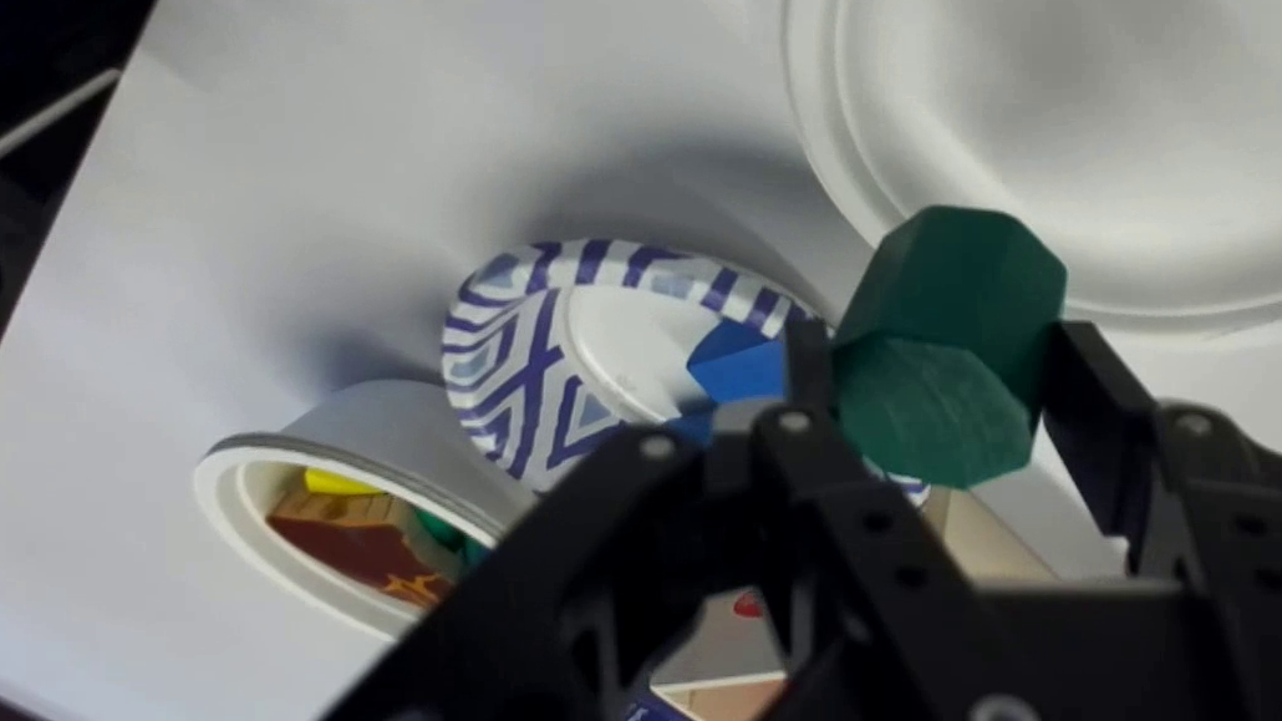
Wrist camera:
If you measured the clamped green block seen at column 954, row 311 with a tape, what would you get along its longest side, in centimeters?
5.3 cm
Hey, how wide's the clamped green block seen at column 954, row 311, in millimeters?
36 mm
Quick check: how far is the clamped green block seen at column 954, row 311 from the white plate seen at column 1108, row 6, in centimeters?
7.5 cm
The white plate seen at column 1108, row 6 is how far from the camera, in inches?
7.3 in
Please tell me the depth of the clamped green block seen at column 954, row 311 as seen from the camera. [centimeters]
15.8 cm
